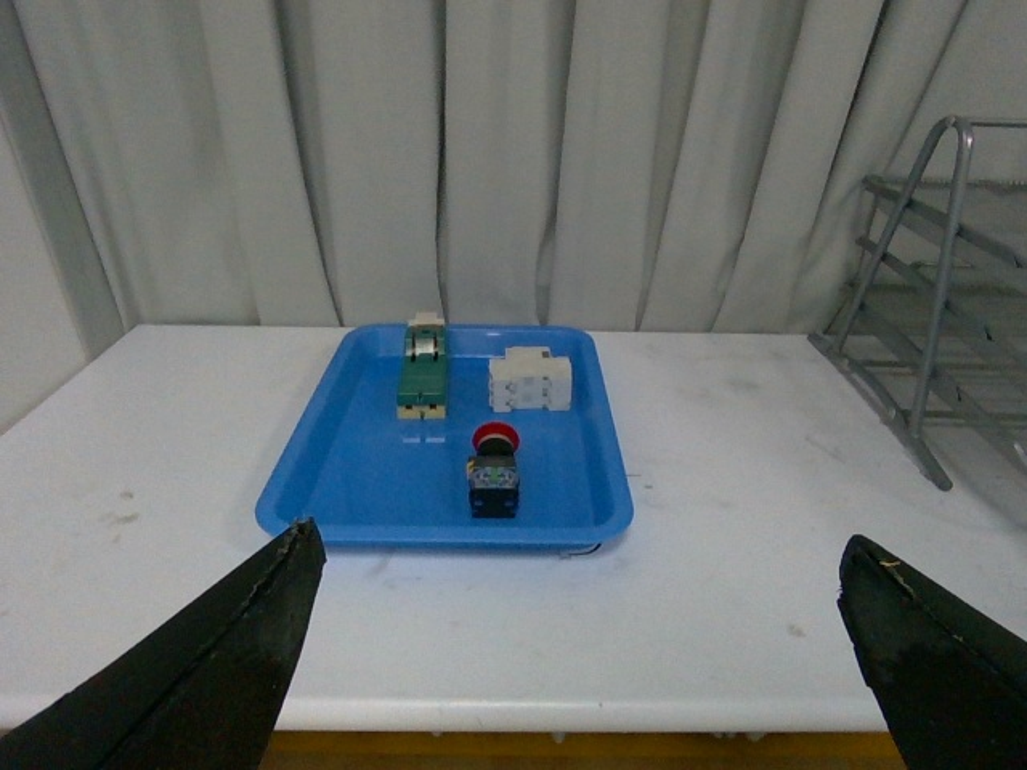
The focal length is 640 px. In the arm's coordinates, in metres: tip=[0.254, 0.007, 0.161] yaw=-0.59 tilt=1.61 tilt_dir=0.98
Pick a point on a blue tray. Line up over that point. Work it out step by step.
Blue tray: pixel (379, 480)
Spot straight below the gripper: below the image
Gap right in the image ~ -0.114 m
Gap up in the image ~ 0.351 m
Image right, in the arm's axes = (cos(yaw), sin(yaw)) = (cos(-0.59), sin(-0.59)) = (0.831, -0.556)
Image up, in the arm's axes = (-sin(yaw), cos(yaw)) = (0.556, 0.831)
Move = gap right * image right + gap up * image up = -0.114 * (0.831, -0.556) + 0.351 * (0.556, 0.831) = (0.100, 0.355) m
Target = tip + move = (0.254, 0.007) + (0.100, 0.355) = (0.354, 0.362) m
Distance to move = sqrt(0.100**2 + 0.355**2) = 0.369 m
Lined up before the move (within 0.02 m)? 0.369 >= 0.02, so no
